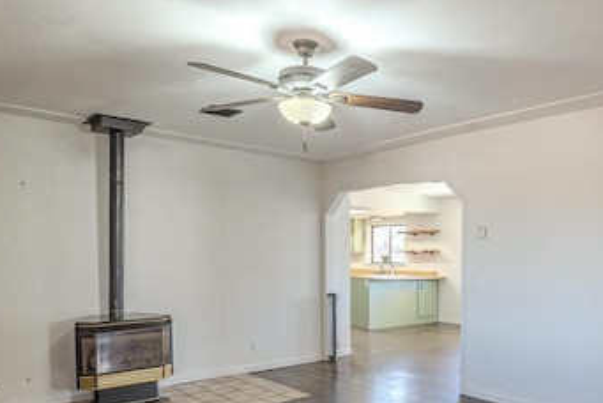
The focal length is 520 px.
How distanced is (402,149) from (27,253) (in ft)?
12.3

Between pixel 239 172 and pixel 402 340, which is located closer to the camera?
pixel 239 172

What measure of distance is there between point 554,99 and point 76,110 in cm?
401

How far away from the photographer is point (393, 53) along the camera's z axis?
3.12 metres

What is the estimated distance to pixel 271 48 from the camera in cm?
316

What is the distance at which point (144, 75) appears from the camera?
3842mm

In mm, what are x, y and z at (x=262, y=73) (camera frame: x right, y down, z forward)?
(-224, -839, 3618)

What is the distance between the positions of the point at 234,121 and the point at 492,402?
3549 mm

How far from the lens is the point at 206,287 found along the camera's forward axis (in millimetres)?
6087

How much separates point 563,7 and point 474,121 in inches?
86.8

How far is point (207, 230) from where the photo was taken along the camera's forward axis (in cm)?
615

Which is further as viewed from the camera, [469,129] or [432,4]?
[469,129]

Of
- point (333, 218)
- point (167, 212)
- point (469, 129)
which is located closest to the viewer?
point (469, 129)

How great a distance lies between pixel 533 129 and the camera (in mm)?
4411

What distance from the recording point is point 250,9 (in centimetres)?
269

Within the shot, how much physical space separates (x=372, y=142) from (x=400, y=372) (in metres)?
2.68

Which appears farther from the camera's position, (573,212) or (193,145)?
(193,145)

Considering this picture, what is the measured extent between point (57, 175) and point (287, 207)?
8.22ft

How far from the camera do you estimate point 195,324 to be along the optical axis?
5.98m

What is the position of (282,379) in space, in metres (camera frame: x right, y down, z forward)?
(-0.18, 2.00, 5.87)

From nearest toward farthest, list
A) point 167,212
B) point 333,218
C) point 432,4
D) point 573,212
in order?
point 432,4
point 573,212
point 167,212
point 333,218

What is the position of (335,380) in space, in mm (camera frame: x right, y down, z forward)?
(392, 1982, 5668)

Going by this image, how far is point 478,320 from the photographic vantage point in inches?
188
